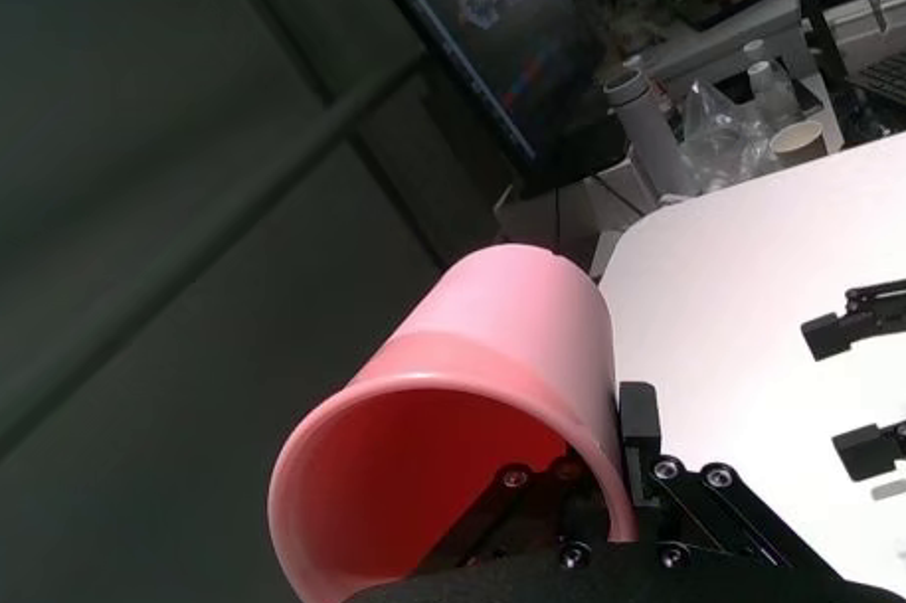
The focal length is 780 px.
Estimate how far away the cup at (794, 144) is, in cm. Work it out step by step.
True size ≈ 6.6 cm
Edges: (773, 151), (822, 136)
Size in the image = sqrt((822 - 773)^2 + (151 - 136)^2) = 51 px
Distance from the camera = focal length * true size / size in the image = 780 * 6.6 / 51 = 100.9 cm
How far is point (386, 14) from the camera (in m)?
1.715
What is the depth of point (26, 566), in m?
0.709
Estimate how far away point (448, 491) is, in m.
0.185
